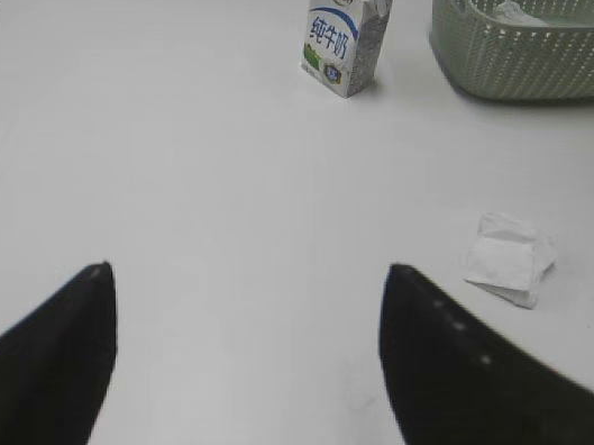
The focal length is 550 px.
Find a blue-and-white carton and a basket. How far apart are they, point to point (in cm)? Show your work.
Blue-and-white carton: at (350, 1), depth ≈ 46.1 cm
Basket: at (497, 60), depth ≈ 46.8 cm
Gap in the image plane ≈ 13.4 cm
Depth gap = 46.8 − 46.1 = 0.7 cm
Total distance = √(gap in the image plane² + depth gap²) = √(13.4² + 0.7²) = 13.4 cm
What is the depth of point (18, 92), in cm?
52.7
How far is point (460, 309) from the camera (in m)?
0.097
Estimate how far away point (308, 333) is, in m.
0.365
